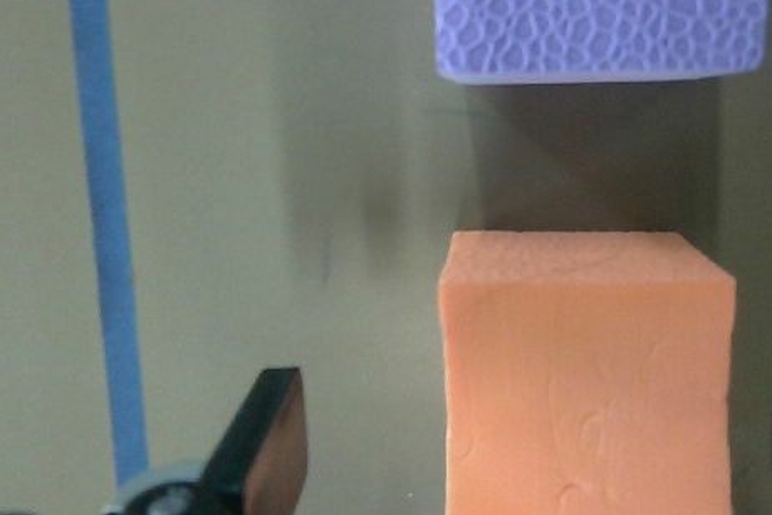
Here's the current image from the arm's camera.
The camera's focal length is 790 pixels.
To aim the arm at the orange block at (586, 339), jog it 0.9 centimetres to the right and 1.2 centimetres up.
